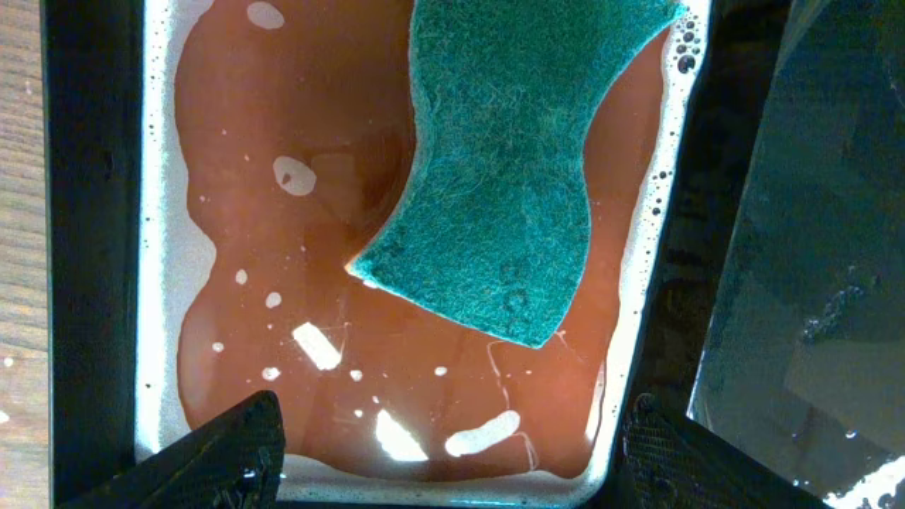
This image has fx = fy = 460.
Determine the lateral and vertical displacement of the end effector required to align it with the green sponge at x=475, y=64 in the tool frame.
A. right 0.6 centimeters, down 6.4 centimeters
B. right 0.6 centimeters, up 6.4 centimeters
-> B
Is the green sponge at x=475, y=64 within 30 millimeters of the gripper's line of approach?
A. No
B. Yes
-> A
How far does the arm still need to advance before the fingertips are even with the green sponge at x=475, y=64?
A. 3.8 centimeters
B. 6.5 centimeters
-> B
